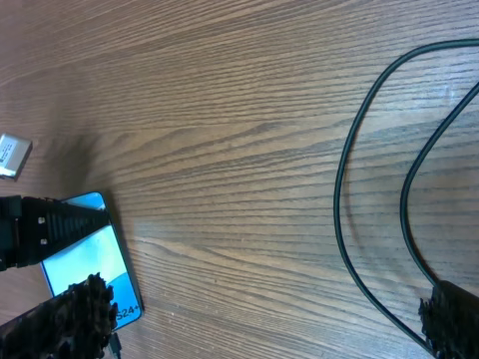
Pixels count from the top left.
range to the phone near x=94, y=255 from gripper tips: 34.5cm
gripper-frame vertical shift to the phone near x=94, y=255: 16.2cm down
